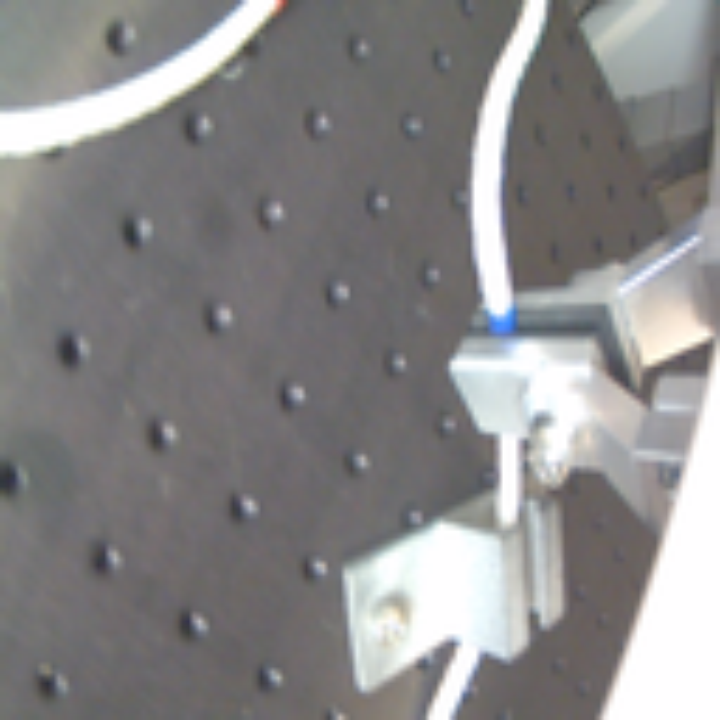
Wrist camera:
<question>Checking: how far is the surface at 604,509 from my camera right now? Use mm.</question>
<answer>240 millimeters</answer>
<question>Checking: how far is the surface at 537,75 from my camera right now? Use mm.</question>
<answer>217 millimeters</answer>
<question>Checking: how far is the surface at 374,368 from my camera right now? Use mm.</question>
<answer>166 millimeters</answer>
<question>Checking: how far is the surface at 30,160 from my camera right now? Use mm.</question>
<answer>111 millimeters</answer>
